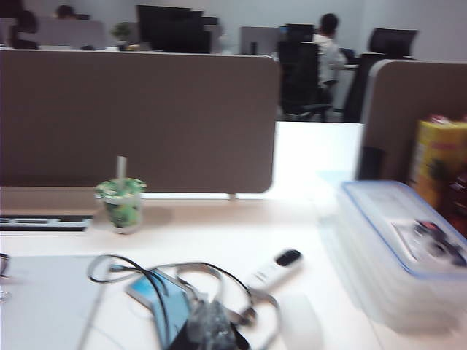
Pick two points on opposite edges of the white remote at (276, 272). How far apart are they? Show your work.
Physical span: about 3.5 cm
Opposite edges: (268, 263), (281, 279)
Span in the image = sqrt((281 - 268)^2 + (279 - 263)^2) = 21 px
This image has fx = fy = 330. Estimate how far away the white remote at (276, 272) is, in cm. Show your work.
Depth = focal length * physical span / span in the image = 330 * 3.5 / 21 = 55.0 cm
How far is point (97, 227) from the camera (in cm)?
71.9
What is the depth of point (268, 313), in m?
0.52
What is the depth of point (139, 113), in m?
0.73
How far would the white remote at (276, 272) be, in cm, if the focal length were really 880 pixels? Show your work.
Depth = focal length * physical span / span in the image = 880 * 3.5 / 21 = 146.7 cm
